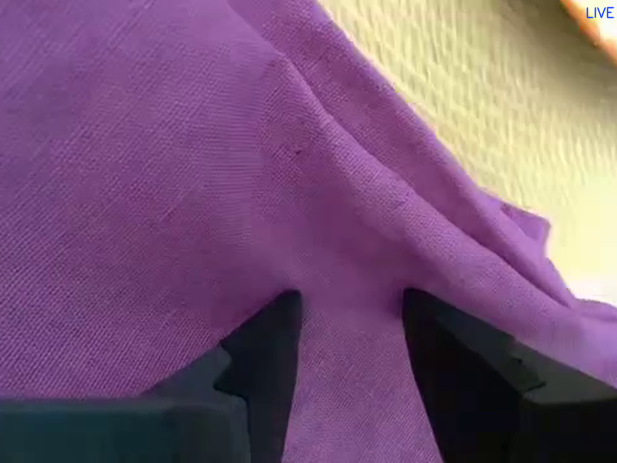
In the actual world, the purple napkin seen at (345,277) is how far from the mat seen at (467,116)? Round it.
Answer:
0.06 metres
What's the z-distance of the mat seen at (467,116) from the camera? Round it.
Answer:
0.12 metres
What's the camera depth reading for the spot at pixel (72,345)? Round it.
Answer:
0.09 metres
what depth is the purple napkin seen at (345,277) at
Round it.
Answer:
0.11 metres
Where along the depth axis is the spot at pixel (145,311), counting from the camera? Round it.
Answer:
0.10 metres
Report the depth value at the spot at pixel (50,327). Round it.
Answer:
0.09 metres
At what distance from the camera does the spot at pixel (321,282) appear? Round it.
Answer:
0.11 metres
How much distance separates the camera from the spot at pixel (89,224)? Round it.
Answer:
0.09 metres
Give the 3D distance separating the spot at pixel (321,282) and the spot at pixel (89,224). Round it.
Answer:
0.06 metres
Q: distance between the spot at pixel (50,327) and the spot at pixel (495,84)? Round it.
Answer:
0.14 metres
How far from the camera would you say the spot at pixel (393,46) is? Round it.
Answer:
0.11 metres
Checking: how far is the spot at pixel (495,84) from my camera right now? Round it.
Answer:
0.12 metres
